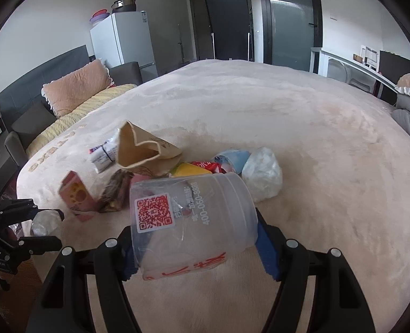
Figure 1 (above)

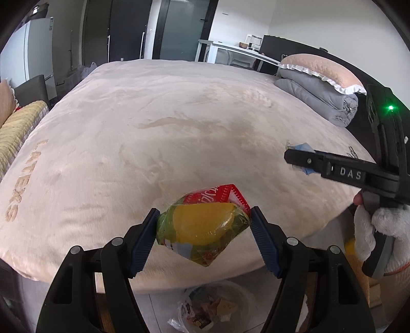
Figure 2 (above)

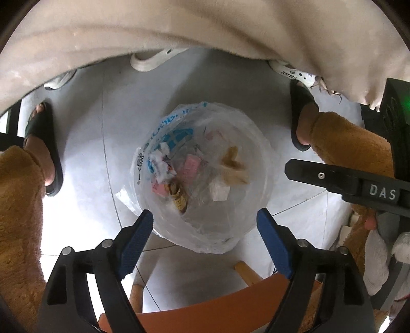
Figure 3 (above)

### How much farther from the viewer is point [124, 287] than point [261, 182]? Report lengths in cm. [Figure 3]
5.9

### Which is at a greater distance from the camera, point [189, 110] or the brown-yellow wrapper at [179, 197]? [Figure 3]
brown-yellow wrapper at [179, 197]

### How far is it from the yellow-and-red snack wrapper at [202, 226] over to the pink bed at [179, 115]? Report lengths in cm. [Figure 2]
38.0

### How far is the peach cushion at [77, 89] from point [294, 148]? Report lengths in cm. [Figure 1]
164.6

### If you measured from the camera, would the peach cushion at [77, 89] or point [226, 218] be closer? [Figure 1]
point [226, 218]

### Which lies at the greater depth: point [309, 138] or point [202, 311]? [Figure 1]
point [309, 138]

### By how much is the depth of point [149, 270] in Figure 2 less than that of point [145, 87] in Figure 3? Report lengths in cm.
19.6

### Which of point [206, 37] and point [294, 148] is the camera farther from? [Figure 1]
point [206, 37]

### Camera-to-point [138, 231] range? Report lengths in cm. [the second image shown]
8.3

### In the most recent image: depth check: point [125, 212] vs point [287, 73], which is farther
point [287, 73]

